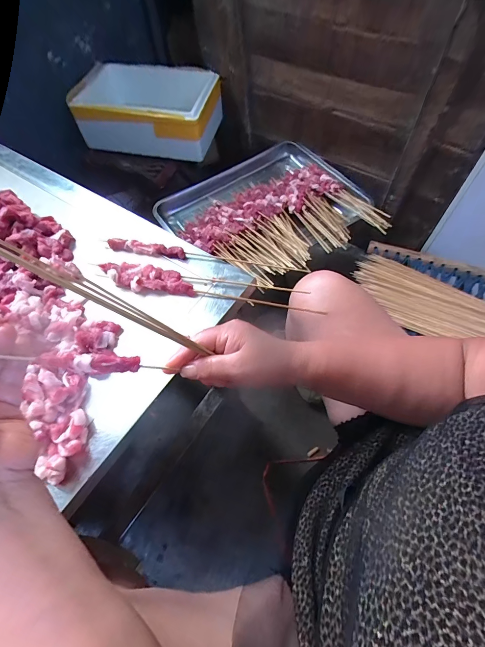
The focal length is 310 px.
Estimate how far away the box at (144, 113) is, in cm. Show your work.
Opposite edges: (66, 102), (222, 116)
True span ~ 40.6 cm
Span in the image = sqrt((222 - 66)**2 + (116 - 102)**2) = 157 px
Depth = focal length * true span / span in the image = 310 * 40.6 / 157 = 80.2 cm
